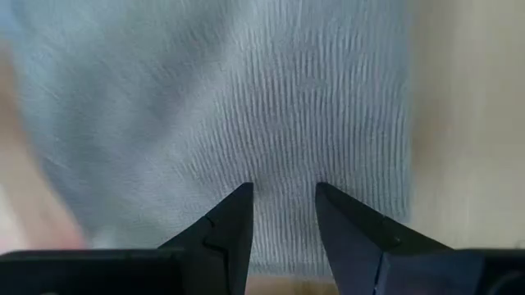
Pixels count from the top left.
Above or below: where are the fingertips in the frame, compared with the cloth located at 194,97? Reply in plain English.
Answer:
In the frame, the fingertips are below the cloth located at 194,97.
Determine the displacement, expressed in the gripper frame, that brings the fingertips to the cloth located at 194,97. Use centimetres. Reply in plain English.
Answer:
3.8 centimetres to the left, 3.9 centimetres up and 0.8 centimetres forward.
